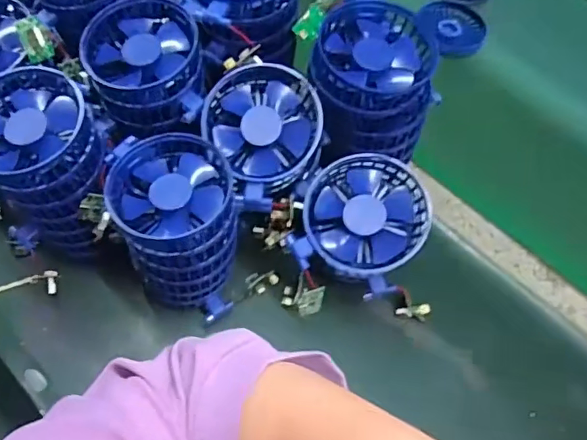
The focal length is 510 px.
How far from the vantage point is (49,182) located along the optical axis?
1.064ft

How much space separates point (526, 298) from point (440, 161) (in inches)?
11.79

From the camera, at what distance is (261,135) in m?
0.394

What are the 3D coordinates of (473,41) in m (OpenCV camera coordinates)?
(0.214, -0.221, 0.680)

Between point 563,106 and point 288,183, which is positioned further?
point 563,106

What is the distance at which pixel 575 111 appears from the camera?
68.4 cm

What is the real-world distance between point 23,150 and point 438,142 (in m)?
0.575

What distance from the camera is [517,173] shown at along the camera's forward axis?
72.1 cm

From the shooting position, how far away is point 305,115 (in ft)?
1.351

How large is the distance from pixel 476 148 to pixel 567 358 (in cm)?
33.2

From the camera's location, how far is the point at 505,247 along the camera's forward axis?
54.0 centimetres

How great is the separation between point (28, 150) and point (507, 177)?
60.8 cm

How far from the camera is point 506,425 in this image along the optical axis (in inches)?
18.35

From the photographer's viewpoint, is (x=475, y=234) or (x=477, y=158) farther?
(x=477, y=158)

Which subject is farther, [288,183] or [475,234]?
[475,234]

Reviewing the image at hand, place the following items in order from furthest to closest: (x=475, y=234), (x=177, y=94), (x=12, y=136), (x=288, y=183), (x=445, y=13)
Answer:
(x=445, y=13) > (x=475, y=234) > (x=288, y=183) > (x=177, y=94) > (x=12, y=136)

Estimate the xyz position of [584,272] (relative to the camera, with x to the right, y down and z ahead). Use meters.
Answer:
(0.347, 0.065, 0.697)

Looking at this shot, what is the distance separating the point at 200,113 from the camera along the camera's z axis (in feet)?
1.262

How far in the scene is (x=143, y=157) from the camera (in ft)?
1.219

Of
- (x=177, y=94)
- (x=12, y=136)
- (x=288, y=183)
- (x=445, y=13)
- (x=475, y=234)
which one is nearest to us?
(x=12, y=136)

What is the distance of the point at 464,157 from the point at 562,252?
0.169 m

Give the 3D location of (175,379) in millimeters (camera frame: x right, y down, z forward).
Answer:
(-59, 79, 242)

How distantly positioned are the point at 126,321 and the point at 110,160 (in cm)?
16.2
